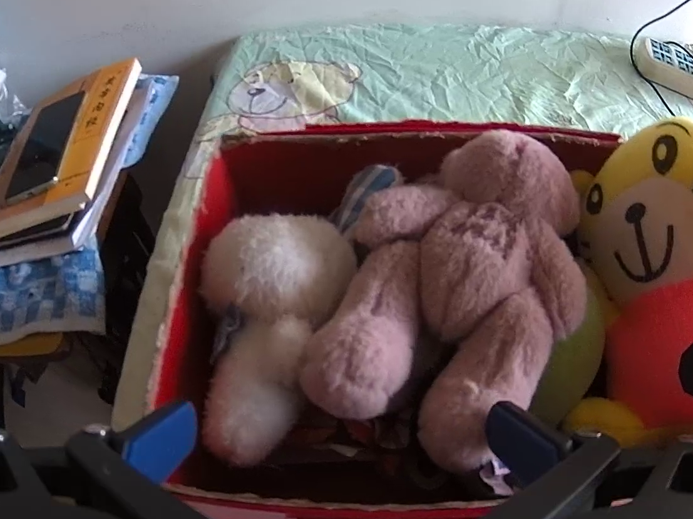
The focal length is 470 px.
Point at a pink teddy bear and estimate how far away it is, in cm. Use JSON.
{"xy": [472, 261], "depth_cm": 16.8}
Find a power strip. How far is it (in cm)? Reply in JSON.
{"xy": [660, 60], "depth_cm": 47.2}
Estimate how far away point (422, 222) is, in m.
0.185
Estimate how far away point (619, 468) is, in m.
0.080
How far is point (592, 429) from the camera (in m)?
0.193
